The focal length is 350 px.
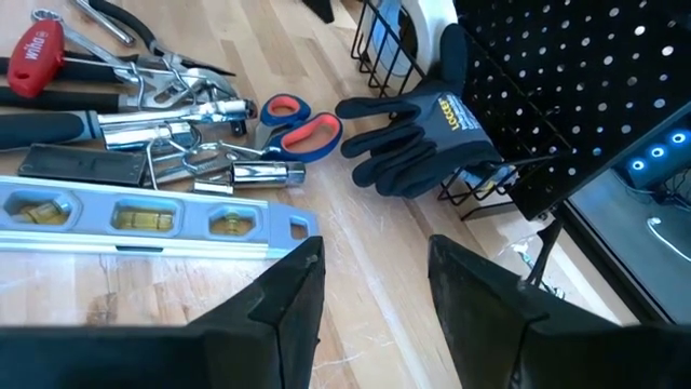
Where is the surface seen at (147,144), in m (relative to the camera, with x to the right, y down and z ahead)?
(-0.141, -0.034, 0.249)

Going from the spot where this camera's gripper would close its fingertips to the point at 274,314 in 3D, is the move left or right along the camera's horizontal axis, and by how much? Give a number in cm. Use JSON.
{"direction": "left", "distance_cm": 2.2}

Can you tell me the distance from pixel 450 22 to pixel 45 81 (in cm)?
31.9

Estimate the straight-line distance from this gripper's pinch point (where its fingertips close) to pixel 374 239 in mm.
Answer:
181

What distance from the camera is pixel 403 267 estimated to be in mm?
281

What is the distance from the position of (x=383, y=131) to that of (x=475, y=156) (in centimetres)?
7.5

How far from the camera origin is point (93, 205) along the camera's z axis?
0.21 m

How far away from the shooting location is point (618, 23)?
0.27m

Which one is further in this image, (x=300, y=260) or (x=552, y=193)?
(x=552, y=193)

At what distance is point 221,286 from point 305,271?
0.542ft

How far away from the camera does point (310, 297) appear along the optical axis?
0.258 ft

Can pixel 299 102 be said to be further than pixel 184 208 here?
Yes

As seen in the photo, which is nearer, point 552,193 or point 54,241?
point 54,241

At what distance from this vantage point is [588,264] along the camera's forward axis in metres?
0.37

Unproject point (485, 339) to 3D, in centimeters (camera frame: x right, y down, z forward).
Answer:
(3.0, 3.2, 7.5)

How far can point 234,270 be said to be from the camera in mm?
230

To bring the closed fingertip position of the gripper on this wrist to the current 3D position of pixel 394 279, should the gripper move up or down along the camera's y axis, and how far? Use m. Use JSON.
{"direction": "down", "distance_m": 0.049}

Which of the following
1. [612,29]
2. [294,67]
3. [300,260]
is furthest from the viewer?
[294,67]

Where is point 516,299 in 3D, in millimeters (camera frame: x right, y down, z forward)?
(32, 20, 65)

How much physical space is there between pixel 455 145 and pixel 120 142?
0.24 meters

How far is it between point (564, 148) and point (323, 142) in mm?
219

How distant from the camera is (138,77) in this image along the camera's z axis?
0.895 feet

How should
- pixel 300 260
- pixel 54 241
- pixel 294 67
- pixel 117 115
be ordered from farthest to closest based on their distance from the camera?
pixel 294 67 > pixel 117 115 > pixel 54 241 > pixel 300 260

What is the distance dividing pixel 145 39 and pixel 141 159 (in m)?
0.16

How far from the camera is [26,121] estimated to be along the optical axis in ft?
0.72

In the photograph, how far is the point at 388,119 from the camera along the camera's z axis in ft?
1.33

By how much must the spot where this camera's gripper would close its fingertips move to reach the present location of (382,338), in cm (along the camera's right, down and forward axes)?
(1.6, 8.1, 12.8)
